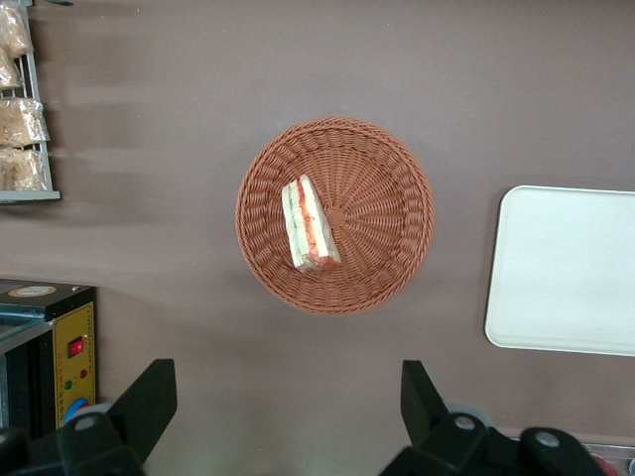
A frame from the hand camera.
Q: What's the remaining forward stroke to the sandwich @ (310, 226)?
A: 14.6 in
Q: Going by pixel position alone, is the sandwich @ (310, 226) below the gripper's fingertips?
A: no
